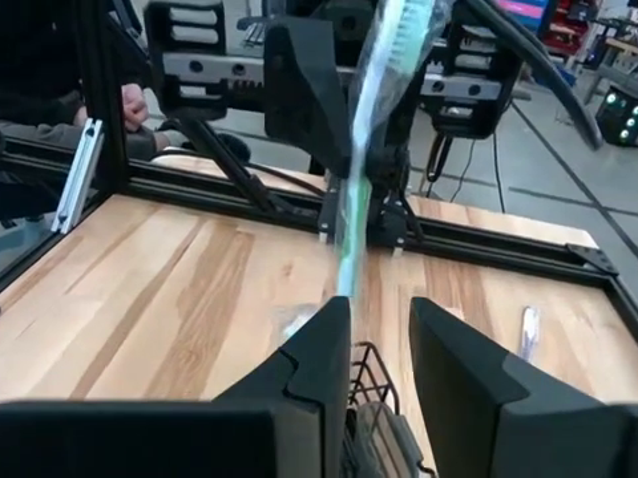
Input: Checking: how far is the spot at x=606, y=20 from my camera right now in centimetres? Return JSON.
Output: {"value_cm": 491.0}
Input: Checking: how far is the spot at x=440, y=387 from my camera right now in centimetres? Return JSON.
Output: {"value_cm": 8.0}
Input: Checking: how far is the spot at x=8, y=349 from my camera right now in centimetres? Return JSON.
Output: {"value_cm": 39.7}
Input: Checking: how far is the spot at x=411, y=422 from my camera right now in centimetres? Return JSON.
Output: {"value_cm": 38.9}
